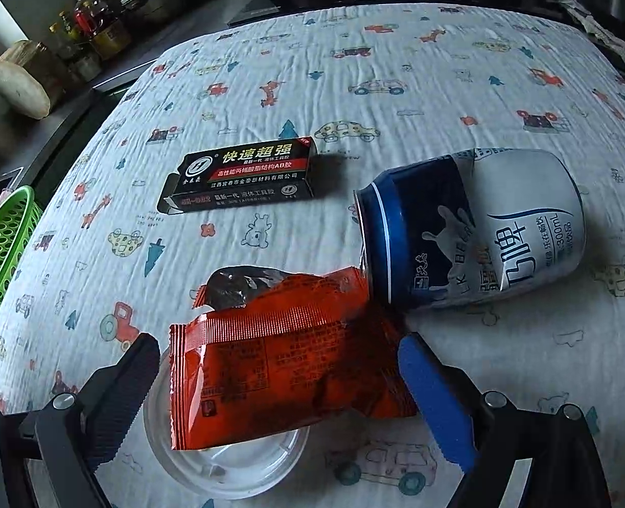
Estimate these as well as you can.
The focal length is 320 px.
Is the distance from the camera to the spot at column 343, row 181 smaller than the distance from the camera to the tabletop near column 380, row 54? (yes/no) Yes
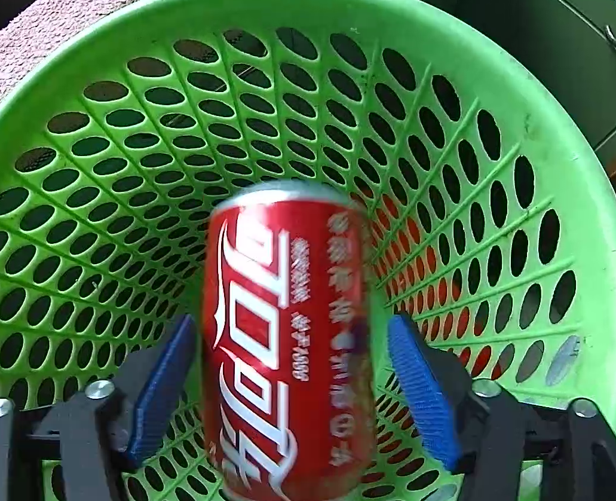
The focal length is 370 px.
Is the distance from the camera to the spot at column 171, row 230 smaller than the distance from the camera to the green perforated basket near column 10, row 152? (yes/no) No
